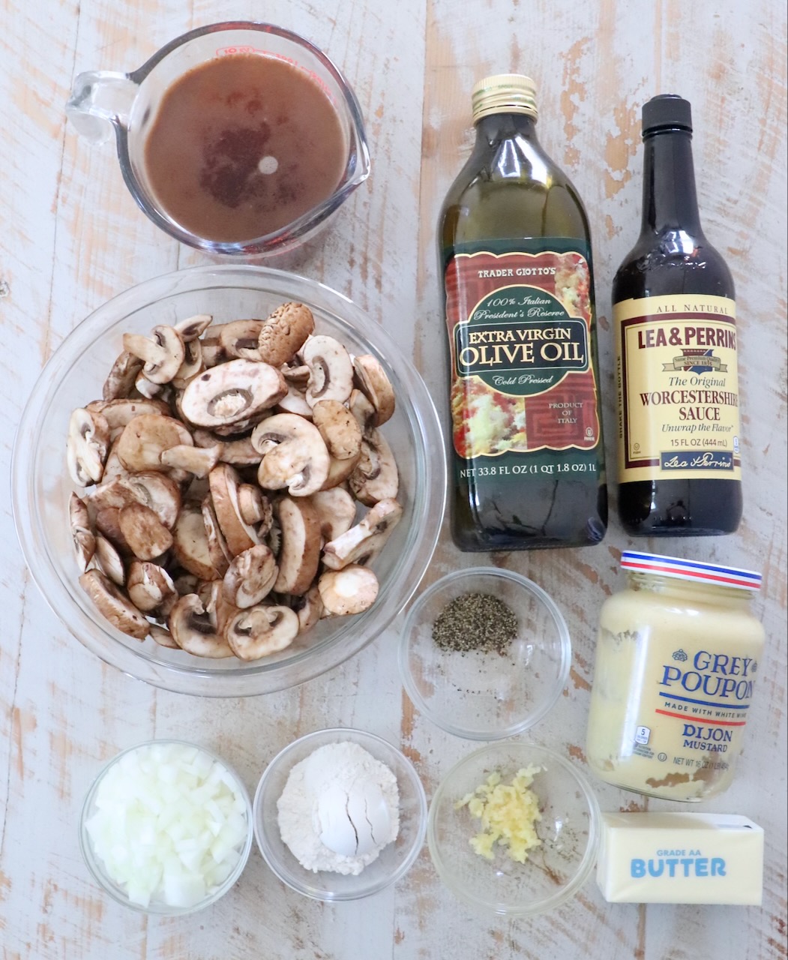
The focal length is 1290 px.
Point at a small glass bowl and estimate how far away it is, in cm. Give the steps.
Pixel: (387, 857)
Opposite edges: (253, 815), (425, 826)
Size in pixels = sqrt((425 - 253)**2 + (826 - 815)**2) = 172 px
Real size ~ 9.5 cm
Distance from the camera = focal length * real size / size in pixels = 1290 * 9.5 / 172 = 71.2 cm
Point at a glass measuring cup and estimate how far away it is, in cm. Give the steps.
Pixel: (164, 72)
Opposite edges: (72, 95), (369, 153)
Size in pixels = sqrt((369 - 72)**2 + (153 - 95)**2) = 303 px
Real size ~ 15.2 cm
Distance from the camera = focal length * real size / size in pixels = 1290 * 15.2 / 303 = 64.7 cm
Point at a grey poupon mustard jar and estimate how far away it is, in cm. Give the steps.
Pixel: (674, 678)
Opposite edges: (657, 795), (691, 561)
Size in pixels = sqrt((691 - 657)**2 + (795 - 561)**2) = 236 px
Real size ~ 12.1 cm
Distance from the camera = focal length * real size / size in pixels = 1290 * 12.1 / 236 = 66.1 cm
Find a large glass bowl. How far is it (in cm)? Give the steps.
Pixel: (85, 385)
Opposite edges: (23, 420), (434, 535)
Size in pixels = sqrt((434 - 23)**2 + (535 - 420)**2) = 427 px
Real size ~ 22.2 cm
Distance from the camera = focal length * real size / size in pixels = 1290 * 22.2 / 427 = 67.1 cm
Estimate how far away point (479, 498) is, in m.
0.657
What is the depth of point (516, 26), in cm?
71.7
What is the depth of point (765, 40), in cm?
72.6
